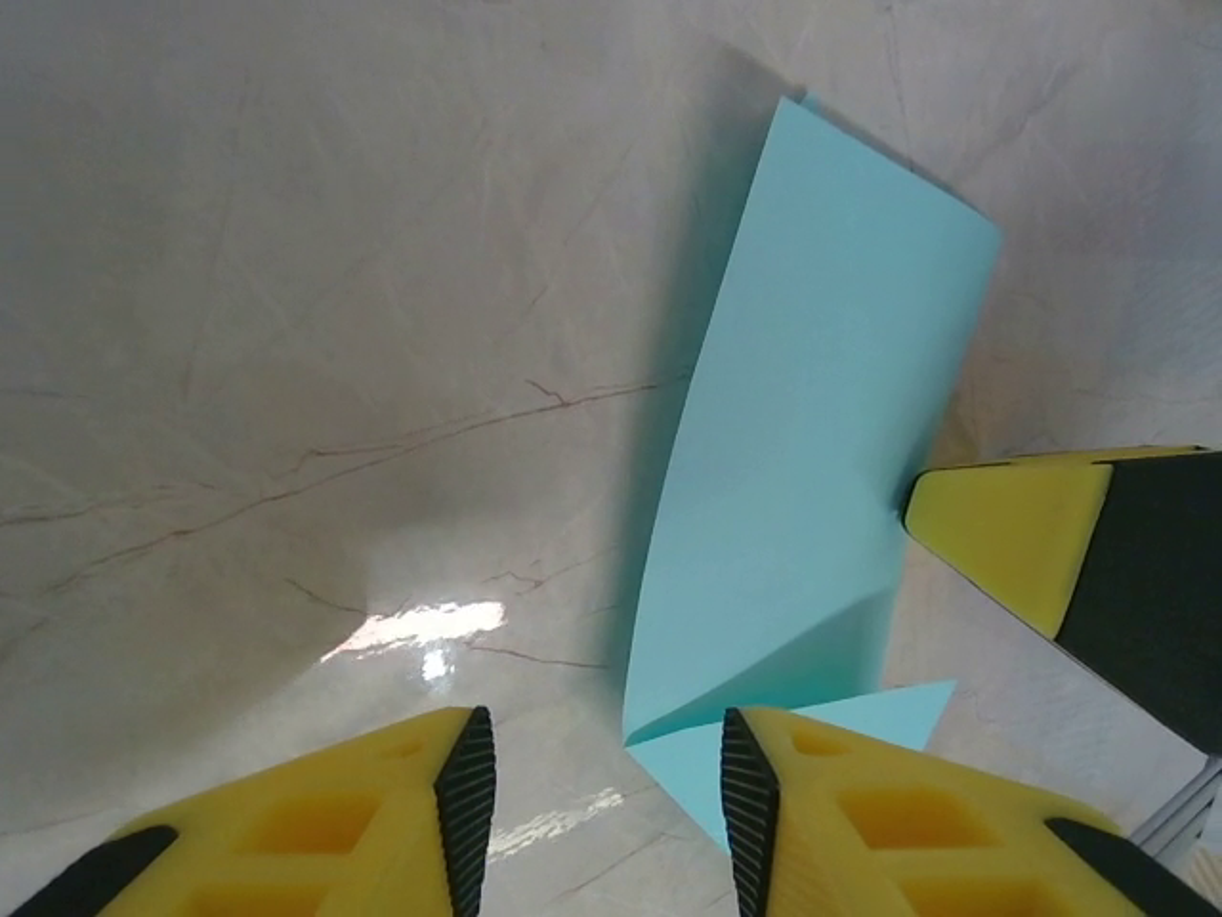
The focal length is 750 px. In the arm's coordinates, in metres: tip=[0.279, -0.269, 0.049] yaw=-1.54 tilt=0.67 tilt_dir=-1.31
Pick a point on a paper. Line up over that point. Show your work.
Paper: at (860, 266)
Going straight down, the gripper lands at: (480, 639)
Error right in the image ≈ 0.083 m
Error up in the image ≈ 0.052 m
Image right, in the arm's axes = (cos(yaw), sin(yaw)) = (cos(-1.54), sin(-1.54)) = (0.031, -1.000)
Image up, in the arm's axes = (-sin(yaw), cos(yaw)) = (1.000, 0.031)
Move = error right × image right + error up × image up = 0.083 × (0.031, -1.000) + 0.052 × (1.000, 0.031) = (0.055, -0.081) m
Target = tip + move = (0.279, -0.269) + (0.055, -0.081) = (0.334, -0.350) m
Length of the move = √(0.055² + (-0.081)²) = 0.098 m
Lined up already (within 0.02 m)? 0.098 ≥ 0.02, so no
